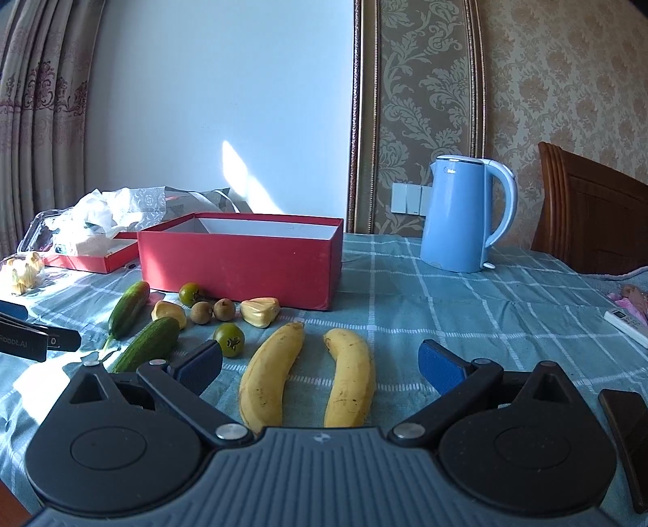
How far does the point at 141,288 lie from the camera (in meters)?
0.380

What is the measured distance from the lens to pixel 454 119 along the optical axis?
30.07 inches

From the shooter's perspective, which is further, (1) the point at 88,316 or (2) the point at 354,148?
(2) the point at 354,148

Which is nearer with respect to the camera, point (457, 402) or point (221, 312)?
point (457, 402)

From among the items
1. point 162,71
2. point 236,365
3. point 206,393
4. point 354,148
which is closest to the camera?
point 206,393

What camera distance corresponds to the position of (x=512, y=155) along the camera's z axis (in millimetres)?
804

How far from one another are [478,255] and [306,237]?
35.0 cm

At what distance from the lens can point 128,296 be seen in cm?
34.6

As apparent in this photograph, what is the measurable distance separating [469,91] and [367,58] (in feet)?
1.066

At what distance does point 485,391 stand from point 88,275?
66.1 cm

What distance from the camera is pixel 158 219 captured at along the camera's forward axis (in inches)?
26.60

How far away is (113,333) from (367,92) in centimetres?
85.3

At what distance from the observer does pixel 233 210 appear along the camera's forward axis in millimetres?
901

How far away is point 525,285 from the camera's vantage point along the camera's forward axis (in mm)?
505

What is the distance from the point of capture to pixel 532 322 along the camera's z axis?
1.201 feet

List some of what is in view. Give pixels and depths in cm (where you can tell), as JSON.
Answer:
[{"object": "white remote", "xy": [626, 326]}, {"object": "open red box", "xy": [243, 260], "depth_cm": 39.1}, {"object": "blue kettle", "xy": [466, 213], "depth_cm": 54.1}]

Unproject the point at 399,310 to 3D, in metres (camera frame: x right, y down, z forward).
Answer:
(0.109, 0.057, 0.410)

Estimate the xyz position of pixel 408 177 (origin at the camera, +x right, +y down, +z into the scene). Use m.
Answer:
(0.256, -0.273, 0.842)
